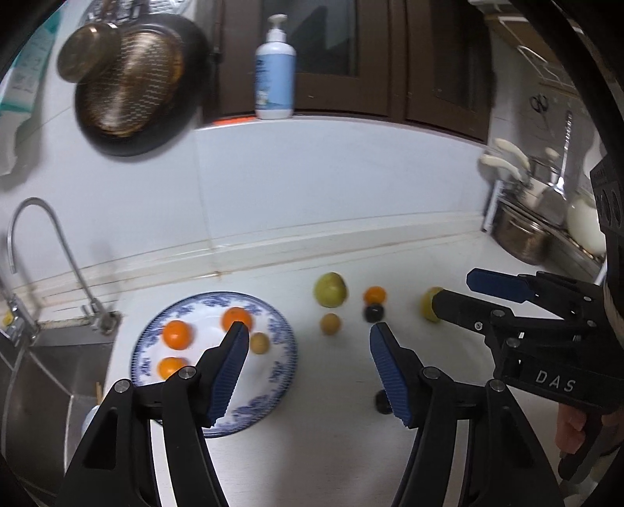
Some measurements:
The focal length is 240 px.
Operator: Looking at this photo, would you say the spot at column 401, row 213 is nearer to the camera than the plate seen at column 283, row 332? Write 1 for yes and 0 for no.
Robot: 0
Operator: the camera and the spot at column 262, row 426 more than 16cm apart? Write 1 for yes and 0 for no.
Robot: 1
